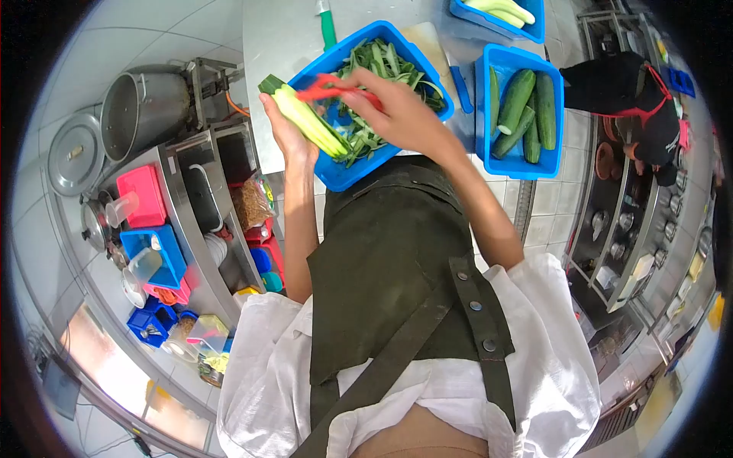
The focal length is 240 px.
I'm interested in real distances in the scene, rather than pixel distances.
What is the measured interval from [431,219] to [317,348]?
0.811 ft

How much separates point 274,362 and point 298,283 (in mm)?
217

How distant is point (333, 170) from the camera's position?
486mm

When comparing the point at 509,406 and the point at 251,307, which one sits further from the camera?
the point at 251,307

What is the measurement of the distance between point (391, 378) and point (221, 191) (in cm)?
98.2

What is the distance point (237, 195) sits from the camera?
1136mm

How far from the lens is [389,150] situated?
0.436m

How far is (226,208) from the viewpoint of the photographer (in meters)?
0.889

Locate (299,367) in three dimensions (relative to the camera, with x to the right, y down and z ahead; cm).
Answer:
(-7.1, 12.7, 19.7)

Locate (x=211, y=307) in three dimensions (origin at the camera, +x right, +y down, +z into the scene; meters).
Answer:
(-0.817, 0.353, 0.952)

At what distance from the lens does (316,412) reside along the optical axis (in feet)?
0.538

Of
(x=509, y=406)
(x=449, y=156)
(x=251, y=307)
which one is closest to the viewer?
(x=509, y=406)

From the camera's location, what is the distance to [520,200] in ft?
5.680

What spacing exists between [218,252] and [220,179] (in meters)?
0.340

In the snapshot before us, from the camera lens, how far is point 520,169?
498 mm

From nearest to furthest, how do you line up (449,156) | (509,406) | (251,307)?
1. (509,406)
2. (449,156)
3. (251,307)

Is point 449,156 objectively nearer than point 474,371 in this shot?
No

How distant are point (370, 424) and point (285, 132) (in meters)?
0.352

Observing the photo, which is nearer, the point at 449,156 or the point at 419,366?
the point at 419,366

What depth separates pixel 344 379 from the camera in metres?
0.185

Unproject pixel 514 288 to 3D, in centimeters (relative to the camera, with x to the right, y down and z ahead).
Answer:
(18.3, 6.5, 25.7)

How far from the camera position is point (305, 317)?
0.256 m

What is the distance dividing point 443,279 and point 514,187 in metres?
1.590
